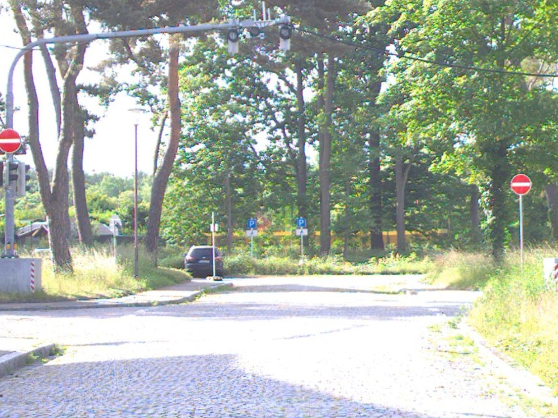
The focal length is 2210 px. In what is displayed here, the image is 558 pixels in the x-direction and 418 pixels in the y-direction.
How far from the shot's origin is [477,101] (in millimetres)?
65408

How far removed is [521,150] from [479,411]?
49.9 meters

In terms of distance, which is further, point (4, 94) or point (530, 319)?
point (4, 94)

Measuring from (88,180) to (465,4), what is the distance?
16200mm

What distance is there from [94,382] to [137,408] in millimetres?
4753

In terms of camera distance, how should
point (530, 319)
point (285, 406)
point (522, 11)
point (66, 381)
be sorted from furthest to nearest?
1. point (522, 11)
2. point (530, 319)
3. point (66, 381)
4. point (285, 406)

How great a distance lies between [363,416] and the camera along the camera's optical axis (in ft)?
60.4

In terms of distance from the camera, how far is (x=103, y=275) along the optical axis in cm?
6075

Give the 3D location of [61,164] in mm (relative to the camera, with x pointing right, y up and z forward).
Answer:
(-6080, 1242, 62163)

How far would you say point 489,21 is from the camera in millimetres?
68472

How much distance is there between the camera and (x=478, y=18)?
218 feet

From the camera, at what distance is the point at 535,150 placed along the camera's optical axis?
2683 inches

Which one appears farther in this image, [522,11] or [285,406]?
[522,11]

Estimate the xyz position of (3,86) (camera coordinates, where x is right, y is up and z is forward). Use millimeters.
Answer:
(-7331, 3238, 59307)

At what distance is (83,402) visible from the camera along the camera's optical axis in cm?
2087

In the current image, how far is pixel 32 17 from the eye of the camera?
55.8 metres

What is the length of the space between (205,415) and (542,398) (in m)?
4.69

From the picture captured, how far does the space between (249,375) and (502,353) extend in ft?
21.9

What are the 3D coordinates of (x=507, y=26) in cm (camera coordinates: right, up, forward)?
(711, 566, 6855)

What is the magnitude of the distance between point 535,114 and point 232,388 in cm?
4423

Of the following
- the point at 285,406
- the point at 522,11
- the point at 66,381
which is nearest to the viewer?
the point at 285,406

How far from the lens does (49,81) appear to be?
2459 inches

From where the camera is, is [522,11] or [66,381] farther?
[522,11]
